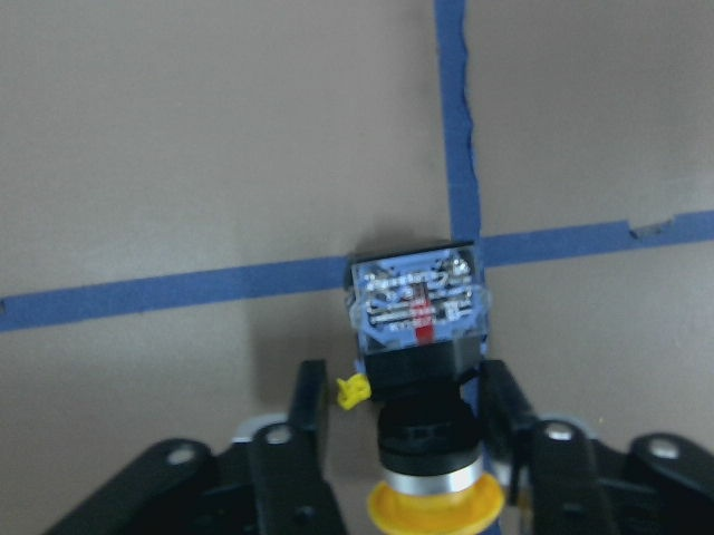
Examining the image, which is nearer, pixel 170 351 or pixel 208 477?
pixel 208 477

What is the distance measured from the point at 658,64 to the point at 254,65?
125 millimetres

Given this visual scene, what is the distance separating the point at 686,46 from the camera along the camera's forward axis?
164 millimetres

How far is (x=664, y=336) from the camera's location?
0.174 meters

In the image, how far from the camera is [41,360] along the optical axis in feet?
0.498

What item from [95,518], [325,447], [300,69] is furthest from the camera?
[300,69]

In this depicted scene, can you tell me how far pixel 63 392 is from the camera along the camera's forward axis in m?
0.153

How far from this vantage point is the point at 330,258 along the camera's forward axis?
0.518 ft

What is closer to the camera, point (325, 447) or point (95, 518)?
point (95, 518)

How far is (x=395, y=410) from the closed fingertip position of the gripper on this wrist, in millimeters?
16

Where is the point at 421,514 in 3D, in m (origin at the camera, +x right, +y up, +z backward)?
(0.015, -0.067, -0.140)

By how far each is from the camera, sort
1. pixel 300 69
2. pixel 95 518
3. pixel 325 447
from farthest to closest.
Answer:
pixel 300 69
pixel 325 447
pixel 95 518

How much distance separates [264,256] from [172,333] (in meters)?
0.036

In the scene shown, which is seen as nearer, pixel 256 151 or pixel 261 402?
pixel 261 402

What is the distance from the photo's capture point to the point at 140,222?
150 millimetres

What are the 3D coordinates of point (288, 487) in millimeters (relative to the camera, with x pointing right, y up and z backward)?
(-13, -37, -88)

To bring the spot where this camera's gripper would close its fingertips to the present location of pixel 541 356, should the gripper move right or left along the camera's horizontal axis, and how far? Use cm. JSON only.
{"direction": "right", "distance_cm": 4.6}

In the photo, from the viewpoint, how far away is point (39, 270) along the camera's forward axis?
0.488 feet

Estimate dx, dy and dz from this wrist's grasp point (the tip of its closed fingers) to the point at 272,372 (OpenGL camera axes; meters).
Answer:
(-0.040, 0.006, -0.001)

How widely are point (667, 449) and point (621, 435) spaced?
84 millimetres

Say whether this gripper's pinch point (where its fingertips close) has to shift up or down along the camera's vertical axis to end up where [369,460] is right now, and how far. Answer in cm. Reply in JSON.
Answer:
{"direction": "down", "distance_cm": 2.4}

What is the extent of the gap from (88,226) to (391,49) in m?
0.101

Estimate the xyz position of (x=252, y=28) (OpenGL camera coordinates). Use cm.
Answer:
(-3.2, 6.8, -14.8)

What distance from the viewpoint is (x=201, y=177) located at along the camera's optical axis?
151 millimetres

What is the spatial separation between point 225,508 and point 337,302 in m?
0.084

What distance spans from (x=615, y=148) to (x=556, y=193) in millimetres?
24

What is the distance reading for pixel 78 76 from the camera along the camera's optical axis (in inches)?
5.67
